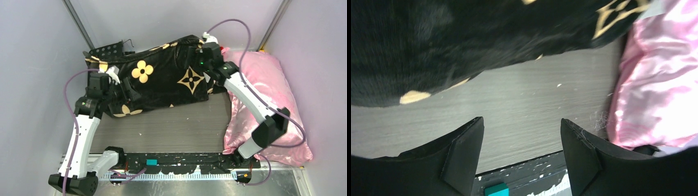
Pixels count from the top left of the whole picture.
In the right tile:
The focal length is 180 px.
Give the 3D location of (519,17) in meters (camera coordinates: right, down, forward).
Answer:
(-0.005, -0.083, 0.179)

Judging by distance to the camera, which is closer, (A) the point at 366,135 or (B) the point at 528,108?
(A) the point at 366,135

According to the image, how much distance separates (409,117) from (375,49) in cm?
23.2

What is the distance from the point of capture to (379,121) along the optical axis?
0.293m

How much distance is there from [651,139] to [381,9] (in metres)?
0.636

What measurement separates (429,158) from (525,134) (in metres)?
0.388

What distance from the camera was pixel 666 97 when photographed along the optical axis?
496 mm

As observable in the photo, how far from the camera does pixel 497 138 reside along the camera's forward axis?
408 mm

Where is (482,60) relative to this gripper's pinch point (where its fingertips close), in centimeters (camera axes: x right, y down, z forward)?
(-4.6, -6.2, 5.5)

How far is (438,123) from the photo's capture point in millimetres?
340

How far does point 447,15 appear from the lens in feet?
0.421

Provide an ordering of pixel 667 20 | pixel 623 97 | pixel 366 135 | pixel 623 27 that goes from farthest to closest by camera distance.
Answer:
pixel 623 97 > pixel 667 20 > pixel 623 27 > pixel 366 135

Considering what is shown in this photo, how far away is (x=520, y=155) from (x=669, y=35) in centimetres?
51.7

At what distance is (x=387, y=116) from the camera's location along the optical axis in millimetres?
297

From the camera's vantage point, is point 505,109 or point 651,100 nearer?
point 505,109

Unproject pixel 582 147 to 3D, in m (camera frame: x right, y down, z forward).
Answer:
(0.031, 0.026, 0.094)

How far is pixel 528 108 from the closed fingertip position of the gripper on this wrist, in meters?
0.291

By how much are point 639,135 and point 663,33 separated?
0.971 feet

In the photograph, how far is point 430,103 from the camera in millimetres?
329

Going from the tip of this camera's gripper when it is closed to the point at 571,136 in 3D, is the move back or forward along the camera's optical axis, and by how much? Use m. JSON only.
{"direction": "back", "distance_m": 0.034}

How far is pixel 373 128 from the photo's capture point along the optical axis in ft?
0.953

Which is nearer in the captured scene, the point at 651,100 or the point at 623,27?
the point at 623,27

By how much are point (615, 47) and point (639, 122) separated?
0.824 ft

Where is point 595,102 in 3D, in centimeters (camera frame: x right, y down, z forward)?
(23.0, 0.9, 56.7)

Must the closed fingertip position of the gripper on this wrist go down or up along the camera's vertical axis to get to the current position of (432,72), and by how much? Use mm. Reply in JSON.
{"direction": "up", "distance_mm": 44}

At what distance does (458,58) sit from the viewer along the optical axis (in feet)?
0.566

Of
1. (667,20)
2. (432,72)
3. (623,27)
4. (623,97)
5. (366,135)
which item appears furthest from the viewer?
(623,97)
